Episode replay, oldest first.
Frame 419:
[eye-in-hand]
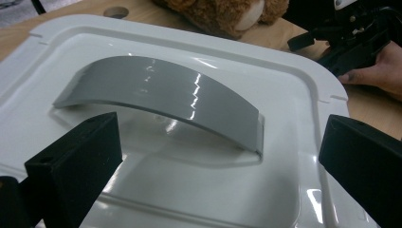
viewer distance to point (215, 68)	18.6 cm
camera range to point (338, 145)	7.9 cm
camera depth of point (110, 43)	18.4 cm
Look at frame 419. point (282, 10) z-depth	38.9 cm
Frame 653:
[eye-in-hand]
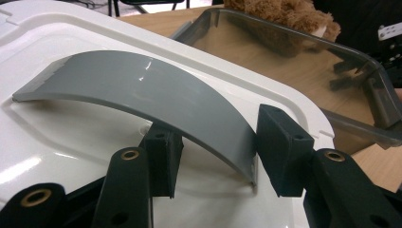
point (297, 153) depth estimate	7.6 cm
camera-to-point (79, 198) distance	6.1 cm
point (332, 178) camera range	6.1 cm
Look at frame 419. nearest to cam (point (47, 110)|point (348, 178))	point (348, 178)
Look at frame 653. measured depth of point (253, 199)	9.8 cm
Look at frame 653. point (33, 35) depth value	13.5 cm
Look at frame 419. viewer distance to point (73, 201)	6.1 cm
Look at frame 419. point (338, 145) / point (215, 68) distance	12.6 cm
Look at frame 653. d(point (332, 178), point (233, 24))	30.3 cm
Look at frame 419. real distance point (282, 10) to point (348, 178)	39.7 cm
